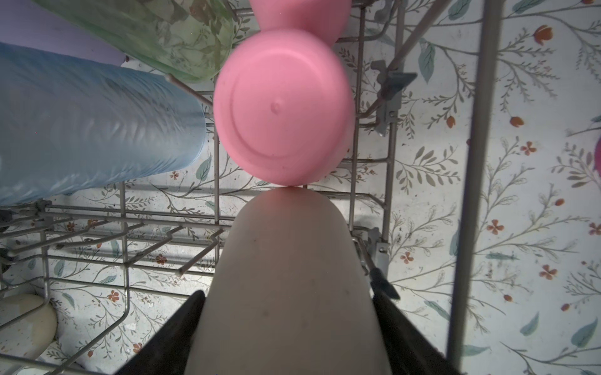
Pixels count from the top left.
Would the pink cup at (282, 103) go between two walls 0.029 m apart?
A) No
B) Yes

A)

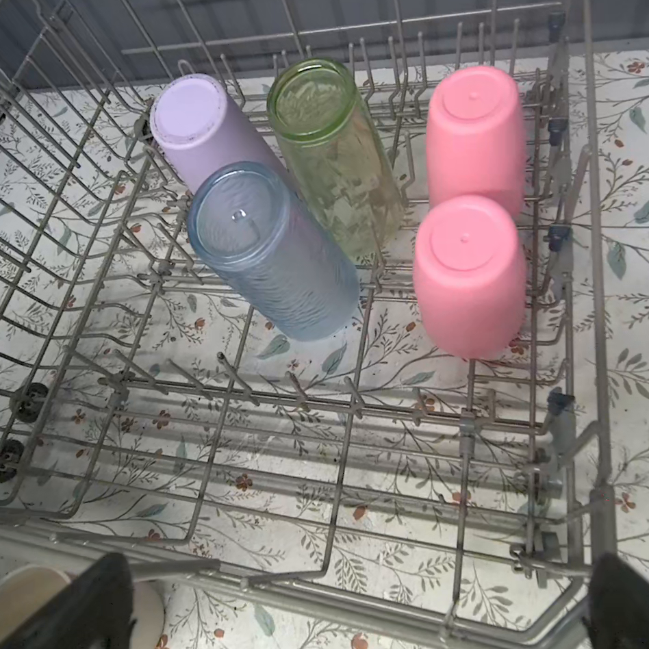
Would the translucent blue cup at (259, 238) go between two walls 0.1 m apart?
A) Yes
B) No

A)

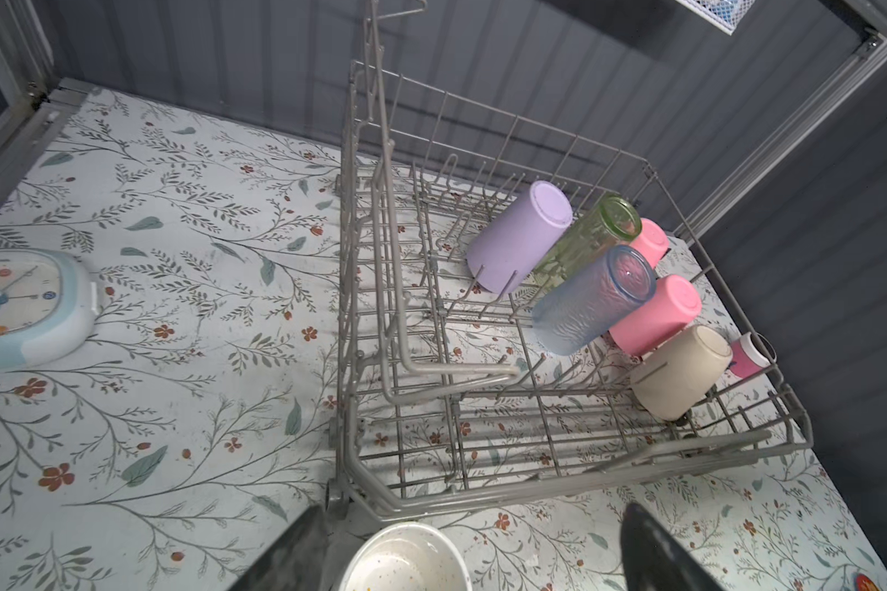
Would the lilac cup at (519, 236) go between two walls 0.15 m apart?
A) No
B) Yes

B)

